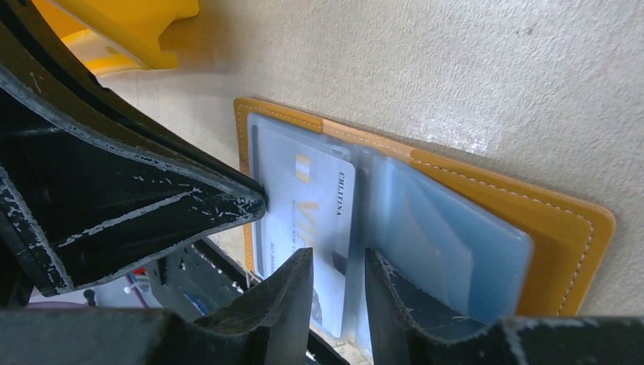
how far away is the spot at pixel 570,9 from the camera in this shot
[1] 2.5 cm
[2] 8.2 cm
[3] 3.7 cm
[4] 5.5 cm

[2] 8.2 cm

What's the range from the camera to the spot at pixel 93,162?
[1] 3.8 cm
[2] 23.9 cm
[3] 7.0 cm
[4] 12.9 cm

[4] 12.9 cm

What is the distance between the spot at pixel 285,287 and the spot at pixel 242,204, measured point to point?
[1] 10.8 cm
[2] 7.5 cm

[2] 7.5 cm

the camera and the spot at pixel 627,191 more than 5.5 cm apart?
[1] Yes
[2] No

[1] Yes

